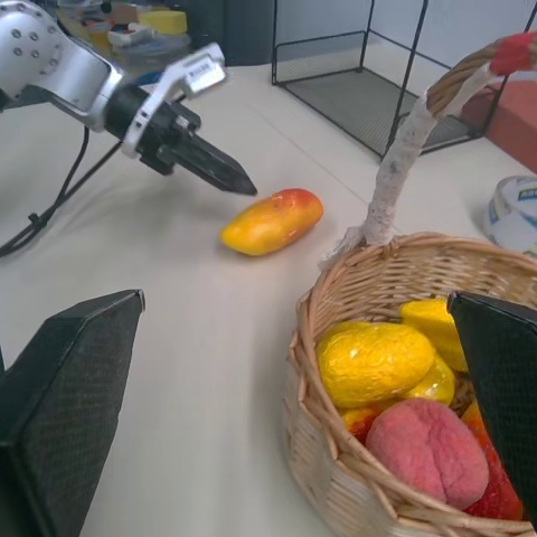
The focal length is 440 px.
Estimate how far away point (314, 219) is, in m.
0.432
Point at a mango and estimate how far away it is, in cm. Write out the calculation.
Position in the image: (270, 224)
Edge pixels: (260, 200), (283, 246)
Size in the image = √((283 − 260)² + (246 − 200)²) = 51 px
Physical size ≈ 4.8 cm
Depth = focal length × physical size / size in the image = 440 × 4.8 / 51 = 41.4 cm
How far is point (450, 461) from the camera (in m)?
0.207
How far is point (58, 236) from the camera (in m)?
0.426
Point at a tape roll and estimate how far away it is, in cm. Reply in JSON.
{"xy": [531, 217], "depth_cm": 42.9}
